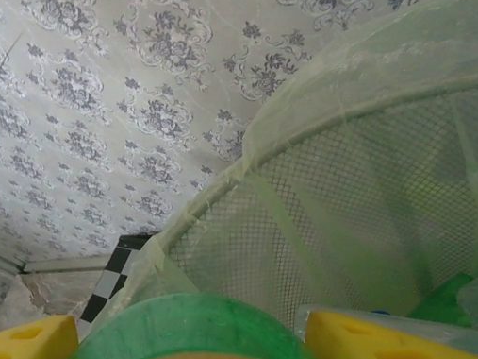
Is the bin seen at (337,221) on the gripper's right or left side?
Right.
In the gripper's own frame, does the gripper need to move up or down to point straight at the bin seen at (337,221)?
Down.
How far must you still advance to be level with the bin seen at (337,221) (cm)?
Approx. 11.5 cm.
